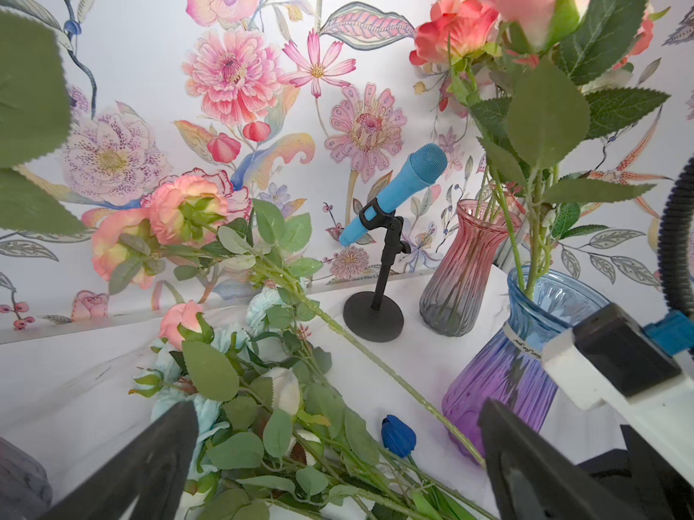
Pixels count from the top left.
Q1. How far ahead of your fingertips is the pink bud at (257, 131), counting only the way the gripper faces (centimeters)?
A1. ~39.5cm.

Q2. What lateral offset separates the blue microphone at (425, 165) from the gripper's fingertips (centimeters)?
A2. Right: 11.1cm.

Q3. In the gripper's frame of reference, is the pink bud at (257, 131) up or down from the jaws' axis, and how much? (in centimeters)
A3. Up: 4.5cm.

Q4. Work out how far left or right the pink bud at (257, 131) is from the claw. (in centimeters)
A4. Left: 11.9cm.

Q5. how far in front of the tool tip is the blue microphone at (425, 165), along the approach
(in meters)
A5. ~0.319m.

